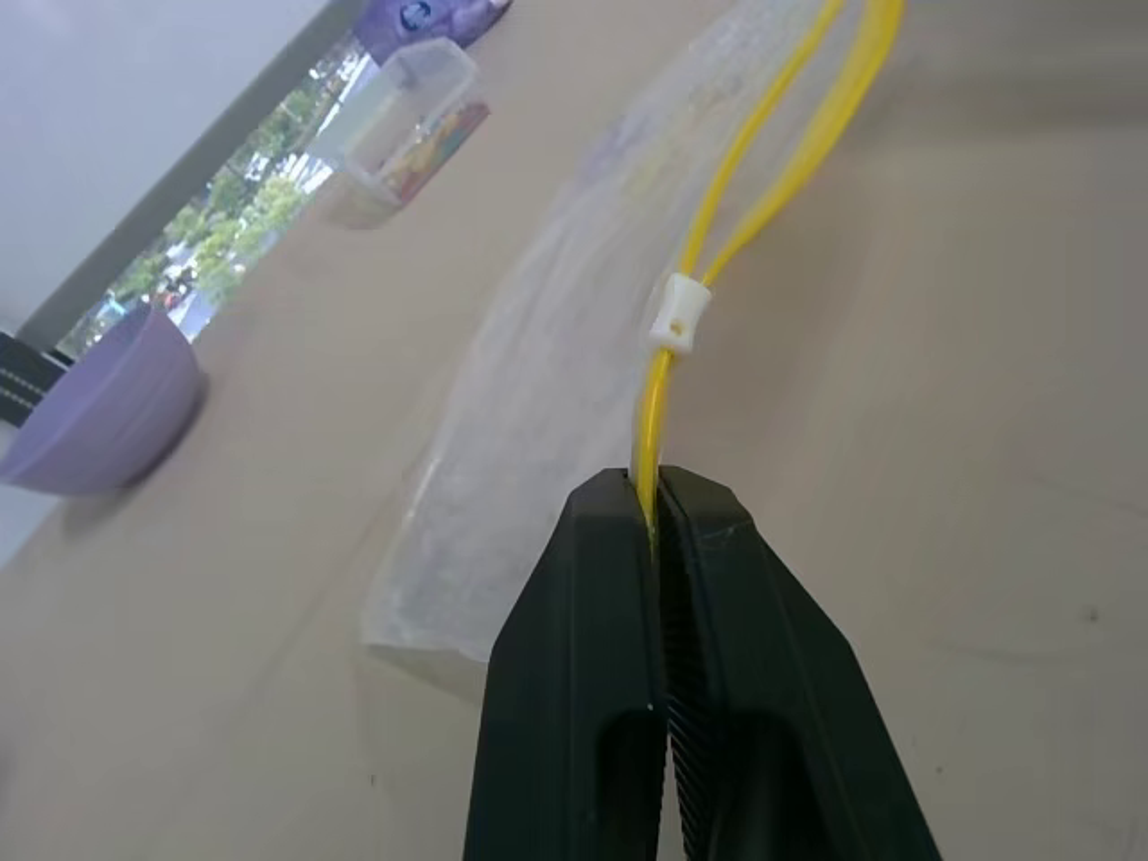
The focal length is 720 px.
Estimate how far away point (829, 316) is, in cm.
14.7
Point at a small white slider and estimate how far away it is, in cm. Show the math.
Position in the image: (687, 296)
Endpoints: (667, 348), (693, 279)
Apparent size = √((693 - 667)² + (348 - 279)²) = 74 px
Actual size ≈ 1.3 cm
Depth = focal length · actual size / apparent size = 720 · 1.3 / 74 = 12.6 cm
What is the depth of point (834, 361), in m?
0.14
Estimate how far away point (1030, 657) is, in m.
0.09
